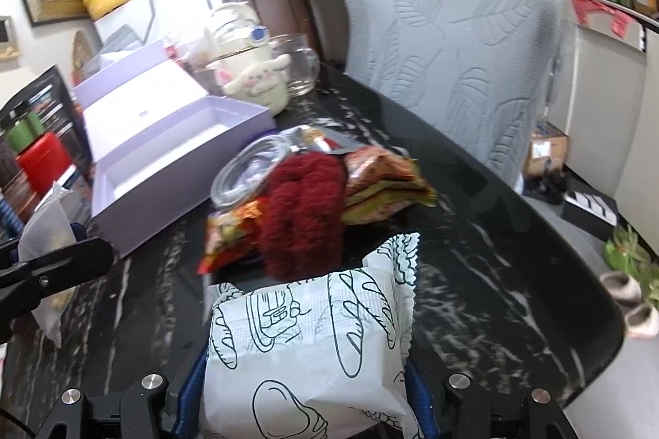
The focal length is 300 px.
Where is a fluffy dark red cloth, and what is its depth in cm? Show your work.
Pixel: (302, 231)
Edge pixels: (265, 214), (342, 219)
Apparent span = √((342 - 265)² + (219 - 214)²) = 77 px
Physical span ≈ 4.2 cm
Distance from the camera = focal length · physical span / apparent span = 300 · 4.2 / 77 = 16.4 cm
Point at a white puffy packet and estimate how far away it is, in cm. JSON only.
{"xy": [305, 360], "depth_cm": 7.1}
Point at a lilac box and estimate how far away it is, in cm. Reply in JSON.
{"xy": [141, 150], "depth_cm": 41.9}
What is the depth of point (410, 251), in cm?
10.2
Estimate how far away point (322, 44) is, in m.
3.29
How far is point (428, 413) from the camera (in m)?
0.06
